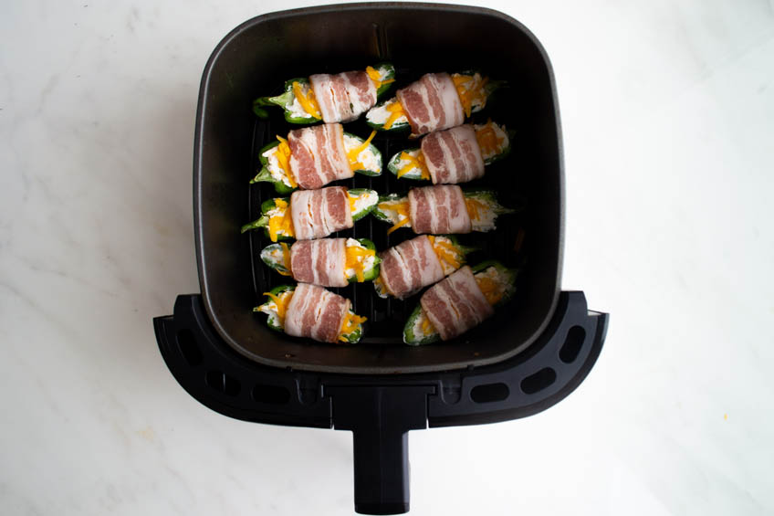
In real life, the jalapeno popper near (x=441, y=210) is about 94 mm long.
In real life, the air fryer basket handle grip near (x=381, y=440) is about 68 mm long.
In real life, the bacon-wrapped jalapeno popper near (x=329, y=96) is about 96 mm long.
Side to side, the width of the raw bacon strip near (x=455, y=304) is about 36 mm.
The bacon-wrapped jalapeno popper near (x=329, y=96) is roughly 32 mm across.
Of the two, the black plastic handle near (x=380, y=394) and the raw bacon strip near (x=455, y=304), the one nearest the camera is the black plastic handle.
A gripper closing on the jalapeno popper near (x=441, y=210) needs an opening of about 32 mm.
